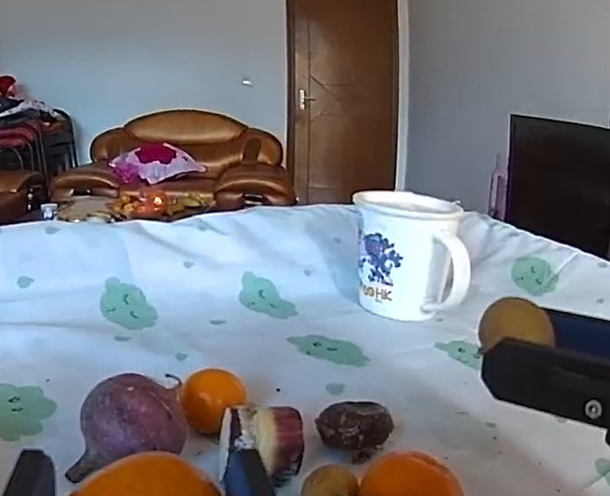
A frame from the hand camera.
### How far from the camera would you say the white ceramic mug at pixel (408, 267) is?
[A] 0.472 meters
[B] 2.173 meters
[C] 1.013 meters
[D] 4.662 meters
A

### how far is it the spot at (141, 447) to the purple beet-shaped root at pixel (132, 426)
0.010 meters.

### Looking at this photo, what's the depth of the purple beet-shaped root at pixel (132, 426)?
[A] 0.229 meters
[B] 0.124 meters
A

